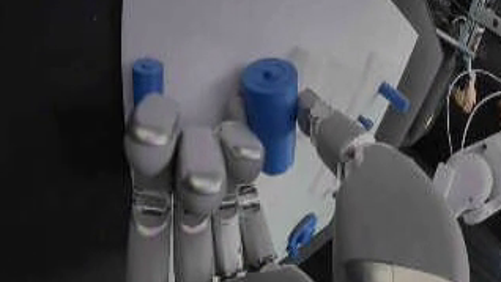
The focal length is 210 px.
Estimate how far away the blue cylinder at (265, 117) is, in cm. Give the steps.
Actual span ≈ 3.1 cm
Endpoints: (244, 117), (296, 117)
Apparent span = 296 − 244 = 52 px
Distance = focal length × actual span ÷ apparent span = 210 × 3.1 ÷ 52 = 12.5 cm
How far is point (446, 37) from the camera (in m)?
0.840
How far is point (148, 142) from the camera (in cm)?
6.1
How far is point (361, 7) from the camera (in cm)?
16.1
